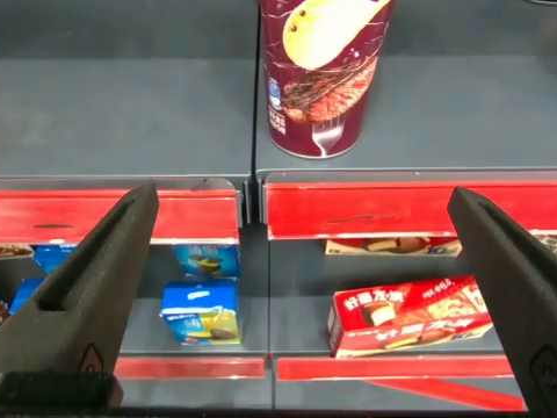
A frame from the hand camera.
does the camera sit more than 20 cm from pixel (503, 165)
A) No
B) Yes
B)
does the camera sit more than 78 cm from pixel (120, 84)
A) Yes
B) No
B)
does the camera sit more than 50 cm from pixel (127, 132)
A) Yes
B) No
B)
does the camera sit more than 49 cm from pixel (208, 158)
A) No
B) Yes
A)
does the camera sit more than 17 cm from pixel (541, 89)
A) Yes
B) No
A)
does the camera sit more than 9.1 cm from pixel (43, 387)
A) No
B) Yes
A)
